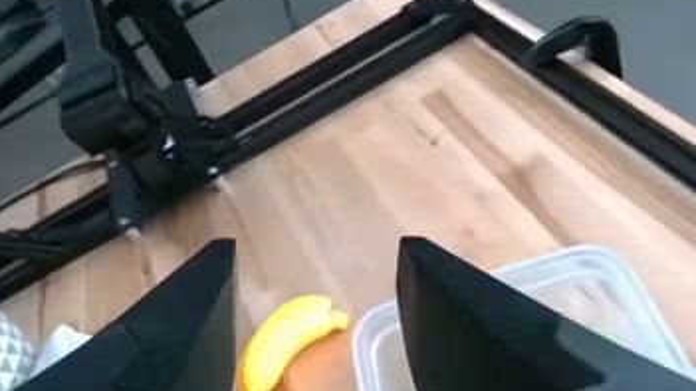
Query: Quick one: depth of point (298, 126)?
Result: 680 mm from the camera.
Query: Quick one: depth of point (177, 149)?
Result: 649 mm from the camera.
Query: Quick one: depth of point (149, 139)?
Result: 629 mm from the camera.
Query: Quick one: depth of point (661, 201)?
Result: 492 mm from the camera.
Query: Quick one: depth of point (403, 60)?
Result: 688 mm from the camera.
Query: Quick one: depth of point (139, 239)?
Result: 651 mm from the camera.
